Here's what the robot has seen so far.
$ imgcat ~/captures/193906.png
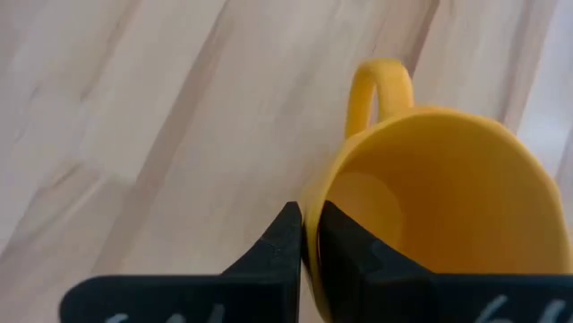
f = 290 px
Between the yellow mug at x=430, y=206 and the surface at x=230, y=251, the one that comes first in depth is the yellow mug at x=430, y=206.
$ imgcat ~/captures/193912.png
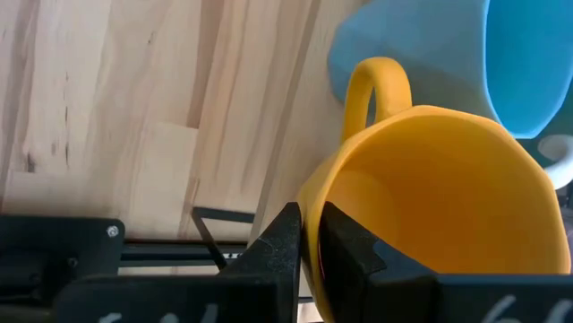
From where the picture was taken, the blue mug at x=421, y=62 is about 13.8 cm away.
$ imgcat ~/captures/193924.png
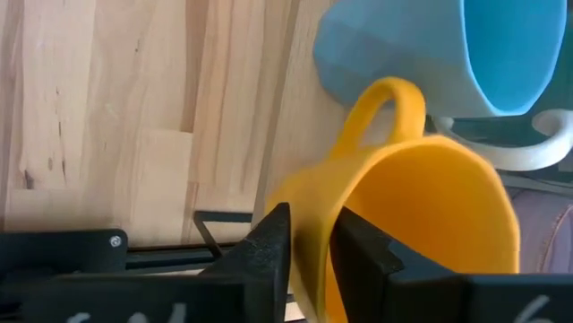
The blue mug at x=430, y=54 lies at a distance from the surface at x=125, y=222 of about 28.2 cm.
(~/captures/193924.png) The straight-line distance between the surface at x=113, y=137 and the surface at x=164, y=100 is 5.7 cm.
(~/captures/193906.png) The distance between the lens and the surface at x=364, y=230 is 8.0 cm.
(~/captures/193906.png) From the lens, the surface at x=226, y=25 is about 19.1 cm away.
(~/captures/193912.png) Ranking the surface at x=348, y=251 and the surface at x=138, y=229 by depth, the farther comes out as the surface at x=138, y=229.
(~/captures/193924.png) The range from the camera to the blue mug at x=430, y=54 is 12.9 cm.
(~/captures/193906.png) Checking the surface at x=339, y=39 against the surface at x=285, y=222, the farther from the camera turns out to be the surface at x=339, y=39.
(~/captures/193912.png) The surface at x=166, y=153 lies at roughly 28.6 cm from the camera.
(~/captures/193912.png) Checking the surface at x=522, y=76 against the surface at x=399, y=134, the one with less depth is the surface at x=399, y=134.
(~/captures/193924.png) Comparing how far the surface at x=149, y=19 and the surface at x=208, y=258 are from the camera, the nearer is the surface at x=149, y=19.
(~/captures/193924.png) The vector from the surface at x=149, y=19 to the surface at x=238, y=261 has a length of 27.8 cm.
